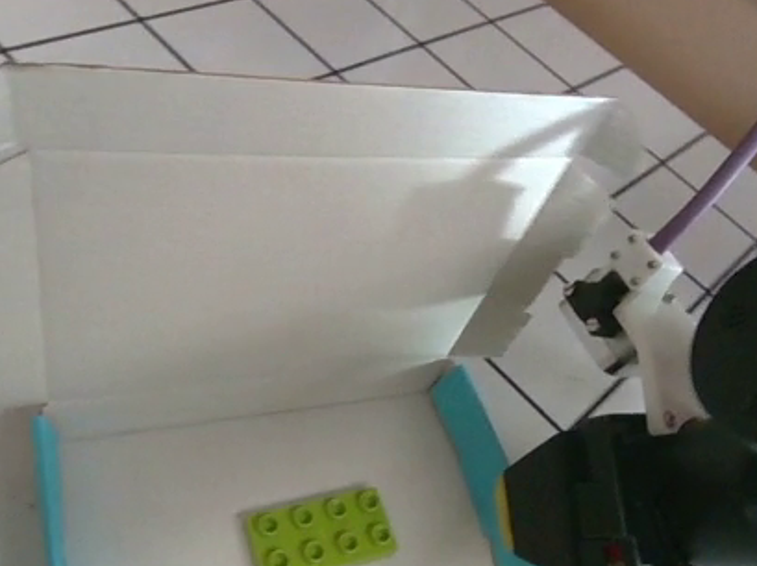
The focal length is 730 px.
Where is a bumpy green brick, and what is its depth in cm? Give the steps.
Pixel: (335, 531)
Opposite edges: (253, 553), (385, 517)
Apparent size = √((385 - 253)² + (553 - 517)²) = 137 px
Actual size ≈ 6.4 cm
Distance from the camera = focal length · actual size / apparent size = 730 · 6.4 / 137 = 34.1 cm
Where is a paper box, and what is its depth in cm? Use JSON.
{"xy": [232, 274], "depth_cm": 26.3}
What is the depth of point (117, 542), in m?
0.307
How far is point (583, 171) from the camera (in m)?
0.278
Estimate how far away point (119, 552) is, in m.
0.305
